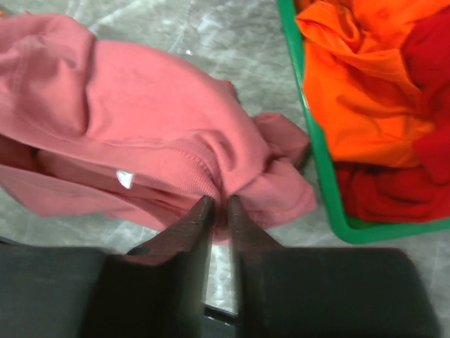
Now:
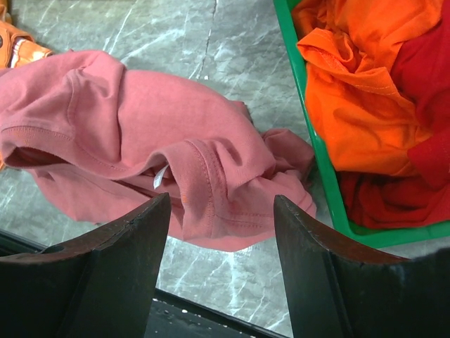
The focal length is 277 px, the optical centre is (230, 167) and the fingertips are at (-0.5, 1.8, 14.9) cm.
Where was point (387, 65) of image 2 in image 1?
[397, 47]
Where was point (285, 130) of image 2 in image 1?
[277, 115]
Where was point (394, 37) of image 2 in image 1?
[405, 16]
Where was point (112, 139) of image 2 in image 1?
[76, 118]
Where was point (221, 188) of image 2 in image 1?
[215, 187]
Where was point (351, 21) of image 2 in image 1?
out of view
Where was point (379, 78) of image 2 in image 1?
[388, 62]
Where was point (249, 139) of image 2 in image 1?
[242, 129]
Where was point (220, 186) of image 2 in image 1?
[214, 185]
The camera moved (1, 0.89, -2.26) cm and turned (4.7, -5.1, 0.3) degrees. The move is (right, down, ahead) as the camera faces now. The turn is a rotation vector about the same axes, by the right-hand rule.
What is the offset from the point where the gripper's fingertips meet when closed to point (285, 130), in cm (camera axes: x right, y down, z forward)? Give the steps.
In image 1: (277, 115)
Lens distortion: small
With the camera's turn undone = (277, 115) rotated by (-4.7, 5.1, -0.3) degrees = (302, 137)
Shift in x = 302 - 285 = 17 px
Pixels from centre = 302 - 230 = 72 px
Depth = (focal length · move right - pixels from centre · move ahead) / shift = (277 · 1 - 72 · (-2.26)) / 17 = (277 - (-162.72)) / 17 = 439.72 / 17 = 25.9 cm
Right of the camera = (x - centre x) · depth / focal length = (285 - 230) · 25.9 / 277 = 5.1 cm
Down from the camera = (y - centre y) · depth / focal length = (130 - 167) · 25.9 / 277 = -3.5 cm
From the fingertips = (right, down, depth) - fingertips = (5.1, -3.5, 25.9) - (-0.5, 1.8, 14.9) = (5.6, -5.3, 11.0) cm
Between the fingers? no
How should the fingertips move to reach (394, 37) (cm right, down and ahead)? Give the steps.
In image 1: (405, 16)
Lens distortion: small
With the camera's turn undone = (405, 16) rotated by (-4.7, 5.1, -0.3) degrees = (432, 35)
Shift in x = 432 - 394 = 38 px
Pixels from centre = 432 - 230 = 202 px
Depth = (focal length · move right - pixels from centre · move ahead) / shift = (277 · 1 - 202 · (-2.26)) / 38 = (277 - (-456.52)) / 38 = 733.52 / 38 = 19.3 cm
Right of the camera ≈ 11.6 cm
Down from the camera ≈ -9.2 cm
From the fingertips = (right, down, depth) - fingertips = (11.6, -9.2, 19.3) - (-0.5, 1.8, 14.9) = (12.1, -11.0, 4.4) cm
Between the fingers? no
